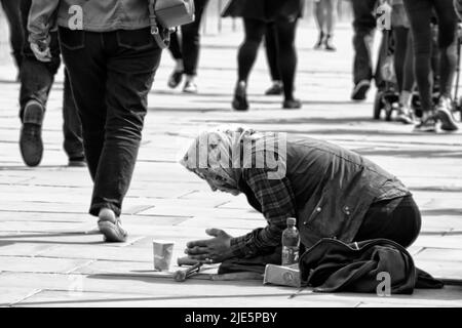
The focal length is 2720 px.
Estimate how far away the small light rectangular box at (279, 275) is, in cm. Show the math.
Opposite edges: (263, 275), (300, 275)
Actual size ~ 15.0 cm
Size in the image = 300 - 263 = 37 px
Distance from the camera = focal length * actual size / size in the image = 2720 * 15.0 / 37 = 1102.7 cm
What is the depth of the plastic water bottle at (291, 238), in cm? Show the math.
Opposite edges: (291, 217), (290, 265)
Actual size ~ 19.6 cm
Size in the image = sqrt((291 - 290)**2 + (265 - 217)**2) = 48 px
Distance from the camera = focal length * actual size / size in the image = 2720 * 19.6 / 48 = 1110.7 cm
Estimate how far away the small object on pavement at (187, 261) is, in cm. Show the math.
Opposite edges: (176, 262), (198, 260)
Actual size ~ 9.2 cm
Size in the image = sqrt((198 - 176)**2 + (262 - 260)**2) = 22 px
Distance from the camera = focal length * actual size / size in the image = 2720 * 9.2 / 22 = 1137.5 cm
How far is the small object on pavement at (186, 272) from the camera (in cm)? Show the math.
Opposite edges: (173, 276), (202, 265)
Actual size ~ 12.9 cm
Size in the image = sqrt((202 - 173)**2 + (276 - 265)**2) = 31 px
Distance from the camera = focal length * actual size / size in the image = 2720 * 12.9 / 31 = 1131.9 cm
